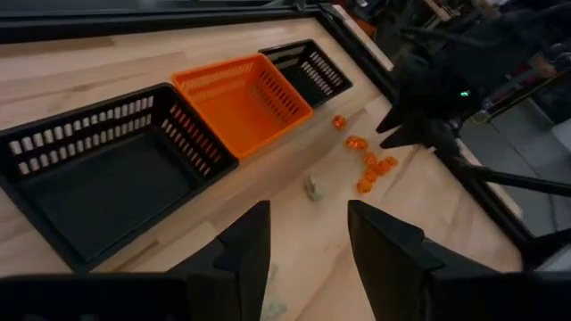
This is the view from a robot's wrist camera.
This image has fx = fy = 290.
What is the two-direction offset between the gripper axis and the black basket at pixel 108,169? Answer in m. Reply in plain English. Shift 0.179 m left and 0.043 m down.
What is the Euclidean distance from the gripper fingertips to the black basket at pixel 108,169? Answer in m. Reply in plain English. That's about 0.240 m.
